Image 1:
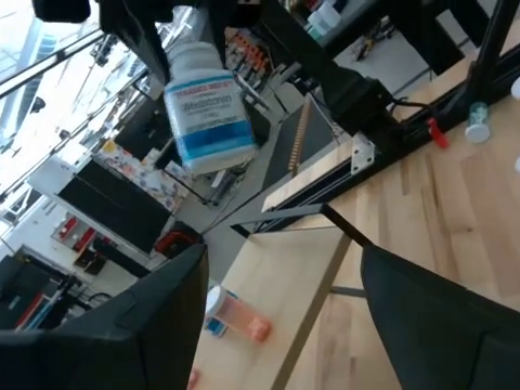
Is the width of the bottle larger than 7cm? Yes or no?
no
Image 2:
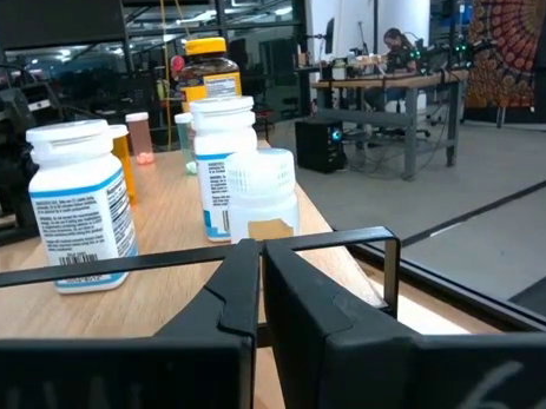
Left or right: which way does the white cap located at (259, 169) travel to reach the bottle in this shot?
left
